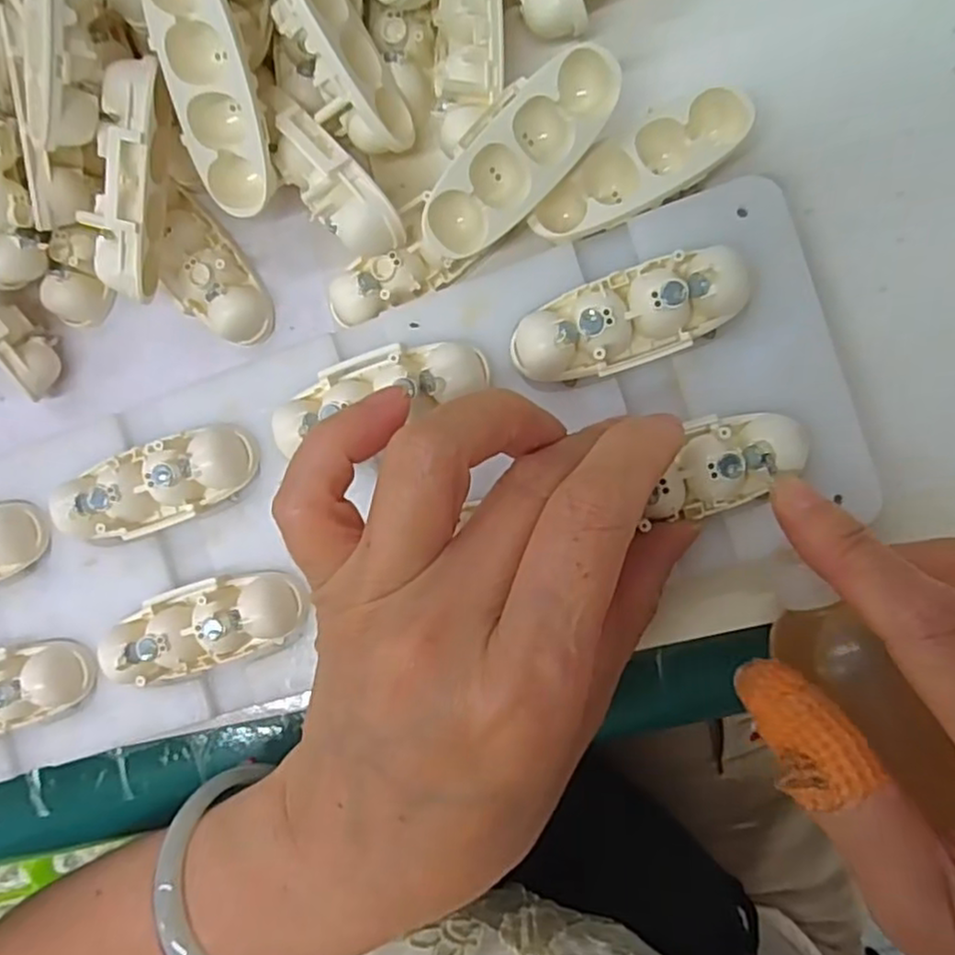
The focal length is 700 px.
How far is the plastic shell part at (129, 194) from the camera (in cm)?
20.0
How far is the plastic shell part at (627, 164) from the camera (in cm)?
19.7
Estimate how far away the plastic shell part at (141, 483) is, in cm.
20.6
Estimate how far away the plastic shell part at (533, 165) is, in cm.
18.9
